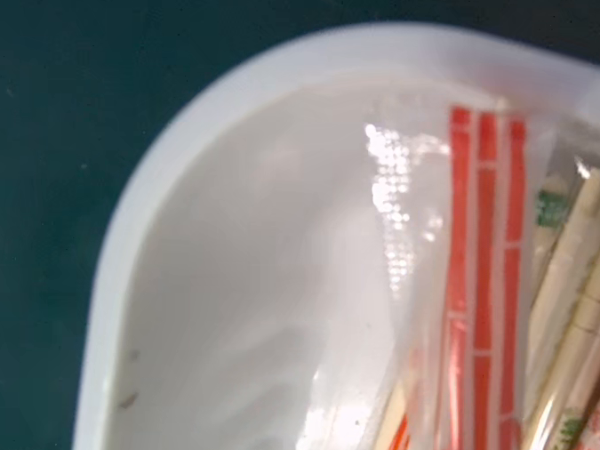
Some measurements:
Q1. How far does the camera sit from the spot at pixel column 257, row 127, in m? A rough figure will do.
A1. 0.09 metres

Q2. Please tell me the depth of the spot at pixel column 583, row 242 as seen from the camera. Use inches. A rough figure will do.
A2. 4 inches

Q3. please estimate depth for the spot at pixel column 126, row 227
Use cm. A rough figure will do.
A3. 9 centimetres

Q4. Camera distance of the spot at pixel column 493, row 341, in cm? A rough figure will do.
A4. 7 centimetres

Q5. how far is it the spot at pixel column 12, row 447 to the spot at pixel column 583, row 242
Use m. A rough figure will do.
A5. 0.18 metres

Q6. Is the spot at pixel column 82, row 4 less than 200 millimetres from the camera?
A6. Yes

